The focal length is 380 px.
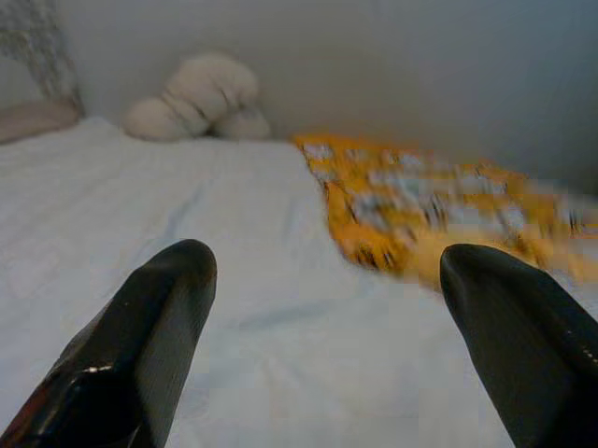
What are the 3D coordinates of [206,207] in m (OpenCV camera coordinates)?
(-0.166, -0.025, 0.702)

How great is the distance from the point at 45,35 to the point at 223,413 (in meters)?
1.331

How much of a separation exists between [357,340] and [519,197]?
2.864ft

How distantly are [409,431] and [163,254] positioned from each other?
0.323 metres

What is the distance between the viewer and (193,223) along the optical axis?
2.078 feet

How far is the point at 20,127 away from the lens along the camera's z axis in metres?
1.004

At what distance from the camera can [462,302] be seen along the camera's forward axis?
0.094 metres

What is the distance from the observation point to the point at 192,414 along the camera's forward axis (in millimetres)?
312

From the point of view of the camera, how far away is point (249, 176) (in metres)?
0.908

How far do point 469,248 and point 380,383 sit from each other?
0.307 meters

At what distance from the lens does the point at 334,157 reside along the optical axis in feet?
3.952

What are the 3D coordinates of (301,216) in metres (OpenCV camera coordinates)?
(0.007, -0.010, 0.721)

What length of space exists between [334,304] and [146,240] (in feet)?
0.949

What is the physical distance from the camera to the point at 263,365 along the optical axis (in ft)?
1.185

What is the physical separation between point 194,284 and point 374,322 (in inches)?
15.25

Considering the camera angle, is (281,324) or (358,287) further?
(358,287)

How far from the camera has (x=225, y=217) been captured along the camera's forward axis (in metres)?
0.676

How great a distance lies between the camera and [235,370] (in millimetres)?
352

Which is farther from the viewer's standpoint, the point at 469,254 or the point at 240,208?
the point at 240,208

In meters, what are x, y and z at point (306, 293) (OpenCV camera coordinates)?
(0.011, 0.090, 0.480)

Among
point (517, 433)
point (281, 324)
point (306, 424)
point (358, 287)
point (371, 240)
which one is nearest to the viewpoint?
point (517, 433)

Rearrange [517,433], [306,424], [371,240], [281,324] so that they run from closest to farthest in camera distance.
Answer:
[517,433]
[306,424]
[281,324]
[371,240]

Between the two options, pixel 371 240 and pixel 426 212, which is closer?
pixel 371 240
